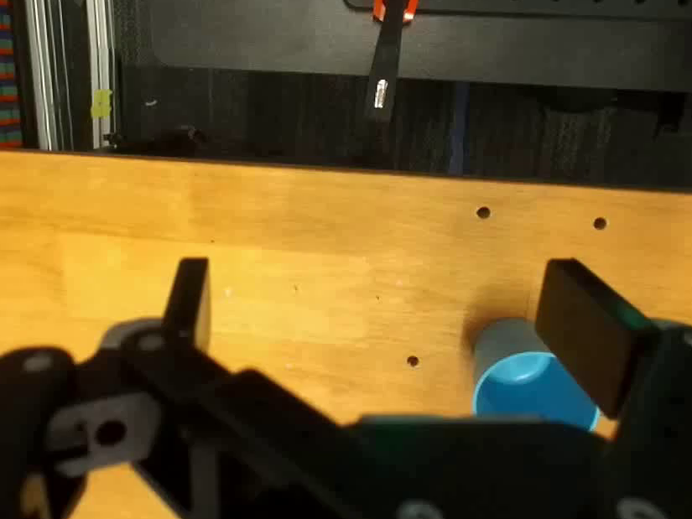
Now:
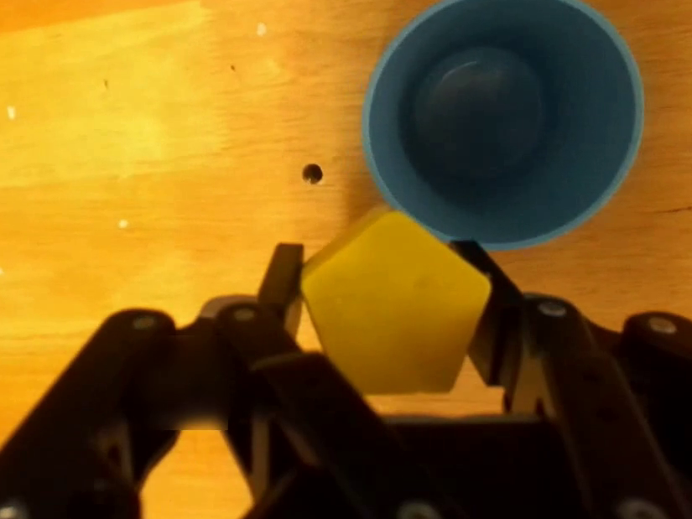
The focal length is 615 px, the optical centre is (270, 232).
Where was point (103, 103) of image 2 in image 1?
[291, 298]
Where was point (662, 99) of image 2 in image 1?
hidden
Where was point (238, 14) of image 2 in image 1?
[387, 271]
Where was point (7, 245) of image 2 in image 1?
hidden
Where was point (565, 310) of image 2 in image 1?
on the gripper
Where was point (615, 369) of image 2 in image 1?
on the gripper
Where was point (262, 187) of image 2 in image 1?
[382, 363]
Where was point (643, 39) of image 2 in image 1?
hidden
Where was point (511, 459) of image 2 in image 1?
on the gripper
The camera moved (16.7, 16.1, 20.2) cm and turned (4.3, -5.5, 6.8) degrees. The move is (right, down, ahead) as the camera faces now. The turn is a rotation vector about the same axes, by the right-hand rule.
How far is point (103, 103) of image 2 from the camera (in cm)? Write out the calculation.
Same point in image 1: (291, 298)
Lens distortion: small
With the camera's turn undone = (291, 298) rotated by (-4.3, 5.5, -6.8) degrees = (362, 339)
Disparity in x = 362 - 103 = 259 px
Pixels from centre = 362 - 270 = 92 px
Depth = (focal length × move right - pixels from centre × move ahead) / disparity = (615 × 16.7 - 92 × 20.2) / 259 = (10270.5 - 1858.4) / 259 = 8412.1 / 259 = 32.5 cm
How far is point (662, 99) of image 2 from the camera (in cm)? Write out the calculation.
Same point in image 1: hidden, so can't triangulate
Depth by eye ≈ 25.5 cm
